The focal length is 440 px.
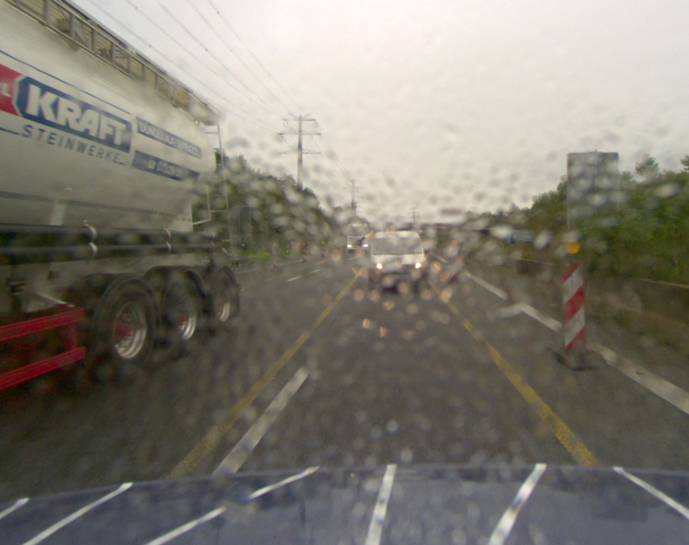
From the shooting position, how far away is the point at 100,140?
4.48m

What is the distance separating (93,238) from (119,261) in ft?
1.12

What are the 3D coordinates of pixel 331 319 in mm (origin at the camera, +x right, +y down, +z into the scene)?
(-193, 963, 9417)

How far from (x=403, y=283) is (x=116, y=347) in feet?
27.3

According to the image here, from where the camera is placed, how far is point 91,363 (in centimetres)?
445

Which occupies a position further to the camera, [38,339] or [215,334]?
[215,334]

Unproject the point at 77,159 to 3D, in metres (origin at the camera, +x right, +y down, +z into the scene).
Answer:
(-2.35, -1.02, 4.19)

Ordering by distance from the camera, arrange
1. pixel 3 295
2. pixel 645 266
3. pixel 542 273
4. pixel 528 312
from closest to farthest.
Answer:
pixel 3 295, pixel 645 266, pixel 528 312, pixel 542 273

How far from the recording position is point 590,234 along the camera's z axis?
7274 mm

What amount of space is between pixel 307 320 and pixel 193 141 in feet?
14.2

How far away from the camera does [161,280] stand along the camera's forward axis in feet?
20.7

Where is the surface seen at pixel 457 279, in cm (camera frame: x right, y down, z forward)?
(395, 24, 1468)

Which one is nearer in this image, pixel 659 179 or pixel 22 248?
pixel 22 248

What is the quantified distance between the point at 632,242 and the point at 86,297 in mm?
7780

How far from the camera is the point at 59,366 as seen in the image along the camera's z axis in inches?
165

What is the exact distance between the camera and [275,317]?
397 inches

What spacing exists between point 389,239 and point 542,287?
5141 mm

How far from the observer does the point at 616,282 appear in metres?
7.03

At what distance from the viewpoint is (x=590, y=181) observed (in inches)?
401

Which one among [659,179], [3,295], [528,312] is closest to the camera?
[3,295]

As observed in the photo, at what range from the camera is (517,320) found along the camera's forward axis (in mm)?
8460

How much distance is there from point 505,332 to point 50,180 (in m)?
6.56

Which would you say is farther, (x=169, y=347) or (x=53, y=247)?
(x=169, y=347)
